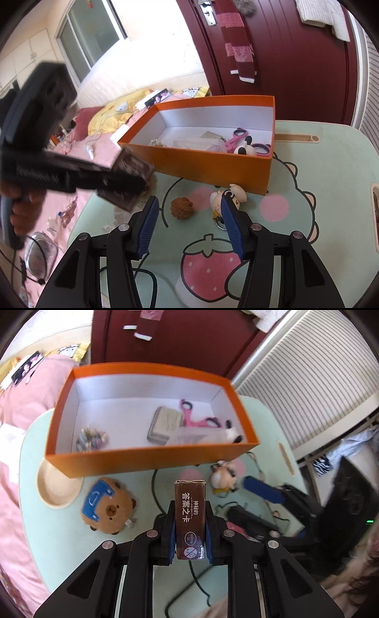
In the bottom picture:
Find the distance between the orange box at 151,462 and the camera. around 15 centimeters
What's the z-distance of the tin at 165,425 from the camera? around 18 centimeters
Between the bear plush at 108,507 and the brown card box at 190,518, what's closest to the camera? the brown card box
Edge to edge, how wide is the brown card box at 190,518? around 2 centimeters
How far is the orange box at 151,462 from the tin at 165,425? around 6 centimeters
